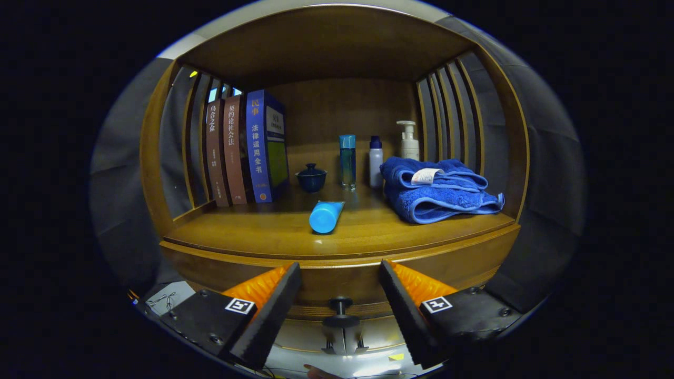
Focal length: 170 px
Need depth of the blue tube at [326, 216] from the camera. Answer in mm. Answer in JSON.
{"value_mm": 188}

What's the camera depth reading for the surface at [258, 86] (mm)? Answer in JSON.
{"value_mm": 373}

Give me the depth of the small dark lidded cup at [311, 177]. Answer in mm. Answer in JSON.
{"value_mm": 368}

